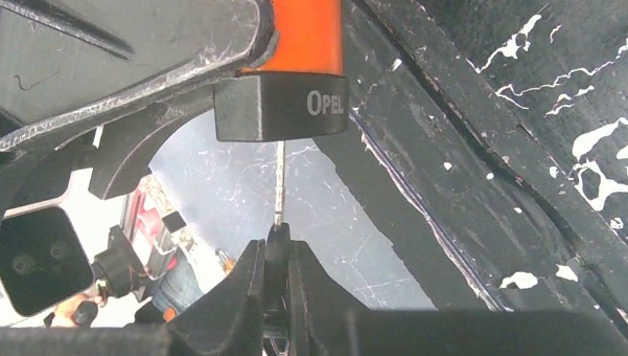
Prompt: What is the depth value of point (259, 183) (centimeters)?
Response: The range from the camera to point (259, 183) is 50.0 cm.

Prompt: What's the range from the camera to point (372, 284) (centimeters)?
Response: Seen from the camera, point (372, 284) lies at a depth of 42.4 cm.

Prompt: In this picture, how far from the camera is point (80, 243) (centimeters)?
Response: The camera is separated from point (80, 243) by 20.1 cm.

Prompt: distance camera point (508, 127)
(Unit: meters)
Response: In this image, the depth of point (508, 127) is roughly 0.278 m.

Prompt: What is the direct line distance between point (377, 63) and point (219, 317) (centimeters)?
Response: Point (219, 317) lies at a distance from point (377, 63) of about 27.5 cm.

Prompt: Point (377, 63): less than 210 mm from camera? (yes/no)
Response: no

